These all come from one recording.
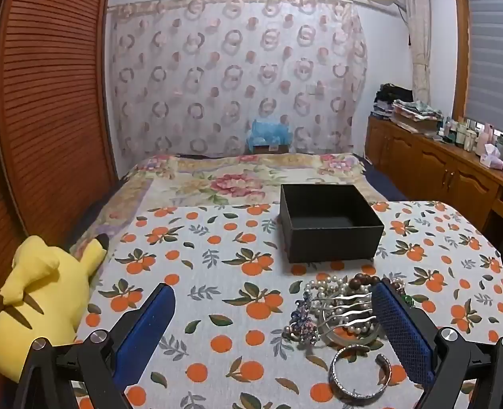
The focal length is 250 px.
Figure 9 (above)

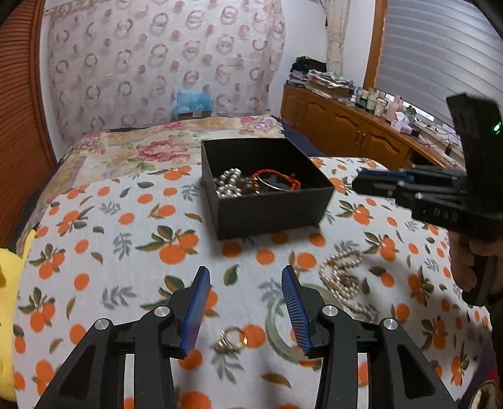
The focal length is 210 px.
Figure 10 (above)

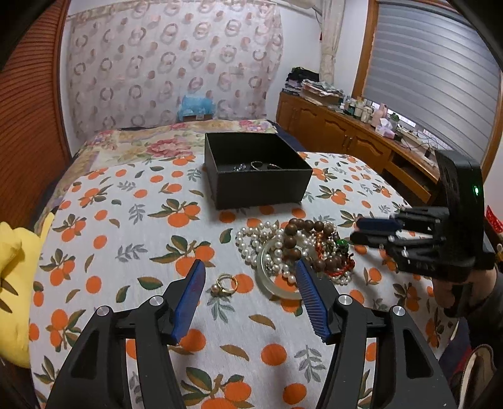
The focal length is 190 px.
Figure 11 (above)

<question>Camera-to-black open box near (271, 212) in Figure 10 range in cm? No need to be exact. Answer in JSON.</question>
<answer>{"answer_cm": 21}</answer>
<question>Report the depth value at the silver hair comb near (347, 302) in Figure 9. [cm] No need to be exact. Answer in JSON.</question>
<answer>{"answer_cm": 24}</answer>
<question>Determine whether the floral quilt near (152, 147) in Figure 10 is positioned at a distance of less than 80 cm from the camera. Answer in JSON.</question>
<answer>{"answer": false}</answer>
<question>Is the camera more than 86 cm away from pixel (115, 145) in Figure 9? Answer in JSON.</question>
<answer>{"answer": true}</answer>
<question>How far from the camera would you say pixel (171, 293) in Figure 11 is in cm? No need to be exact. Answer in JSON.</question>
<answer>{"answer_cm": 8}</answer>
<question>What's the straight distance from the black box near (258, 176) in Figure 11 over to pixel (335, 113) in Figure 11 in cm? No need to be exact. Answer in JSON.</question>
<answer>{"answer_cm": 159}</answer>
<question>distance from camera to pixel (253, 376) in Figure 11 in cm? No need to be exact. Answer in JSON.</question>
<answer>{"answer_cm": 11}</answer>
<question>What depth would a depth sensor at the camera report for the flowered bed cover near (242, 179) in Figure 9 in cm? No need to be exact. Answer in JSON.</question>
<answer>{"answer_cm": 128}</answer>
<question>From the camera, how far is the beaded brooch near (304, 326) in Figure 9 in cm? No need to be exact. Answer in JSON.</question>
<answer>{"answer_cm": 22}</answer>
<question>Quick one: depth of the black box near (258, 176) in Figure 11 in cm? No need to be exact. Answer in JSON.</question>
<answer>{"answer_cm": 22}</answer>
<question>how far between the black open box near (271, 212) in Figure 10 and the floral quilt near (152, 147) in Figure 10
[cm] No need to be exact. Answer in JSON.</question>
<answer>{"answer_cm": 101}</answer>
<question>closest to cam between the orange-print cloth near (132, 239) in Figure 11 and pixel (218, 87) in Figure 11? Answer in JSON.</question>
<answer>{"answer": "orange-print cloth near (132, 239) in Figure 11"}</answer>
